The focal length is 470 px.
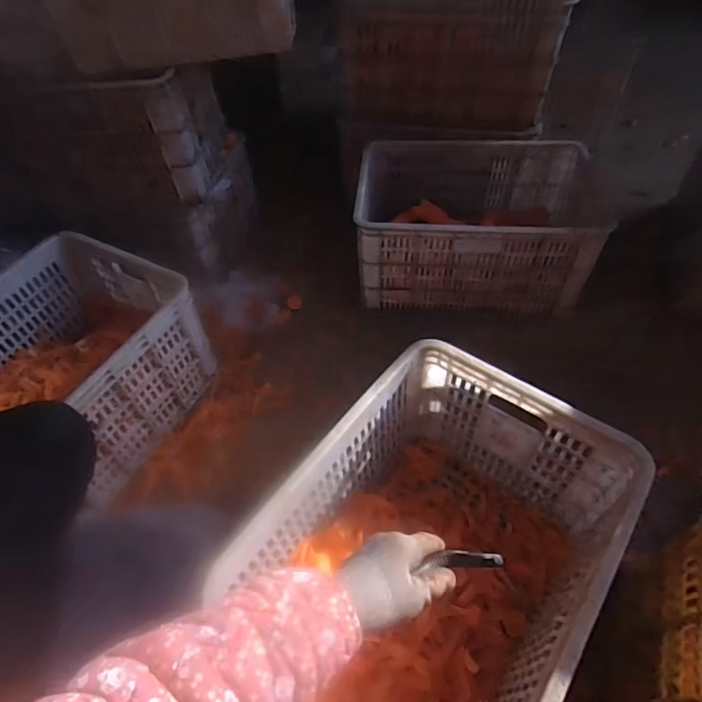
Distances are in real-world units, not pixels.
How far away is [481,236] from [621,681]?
0.785m

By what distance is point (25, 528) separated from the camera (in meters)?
0.628

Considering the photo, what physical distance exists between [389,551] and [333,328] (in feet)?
2.582

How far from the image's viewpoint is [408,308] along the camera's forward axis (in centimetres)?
112.8

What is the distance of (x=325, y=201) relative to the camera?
136.2 centimetres

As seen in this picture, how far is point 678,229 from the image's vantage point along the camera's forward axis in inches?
48.34

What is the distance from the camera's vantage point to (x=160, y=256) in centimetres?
107.5

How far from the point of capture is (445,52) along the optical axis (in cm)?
104.7

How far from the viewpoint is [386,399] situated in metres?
0.711

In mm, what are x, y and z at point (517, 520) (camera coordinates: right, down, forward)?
(299, 304, 845)

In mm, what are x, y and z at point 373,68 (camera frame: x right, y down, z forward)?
(53, -648, 1079)

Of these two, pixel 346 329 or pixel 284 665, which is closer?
pixel 284 665

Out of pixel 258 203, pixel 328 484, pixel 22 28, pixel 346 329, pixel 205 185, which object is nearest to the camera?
pixel 328 484

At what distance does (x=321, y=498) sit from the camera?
2.213ft

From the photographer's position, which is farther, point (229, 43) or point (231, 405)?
point (231, 405)

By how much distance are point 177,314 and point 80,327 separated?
0.320 metres

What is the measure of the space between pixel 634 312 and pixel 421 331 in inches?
18.83

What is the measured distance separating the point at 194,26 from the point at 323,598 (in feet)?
2.776

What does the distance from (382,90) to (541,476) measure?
0.915 metres

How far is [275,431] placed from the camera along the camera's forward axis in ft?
3.112

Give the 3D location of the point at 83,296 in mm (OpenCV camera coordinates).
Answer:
(-575, -116, 1010)

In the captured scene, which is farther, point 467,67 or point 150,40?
point 467,67

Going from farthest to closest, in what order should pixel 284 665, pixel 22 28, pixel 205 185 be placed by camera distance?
pixel 205 185 > pixel 22 28 > pixel 284 665
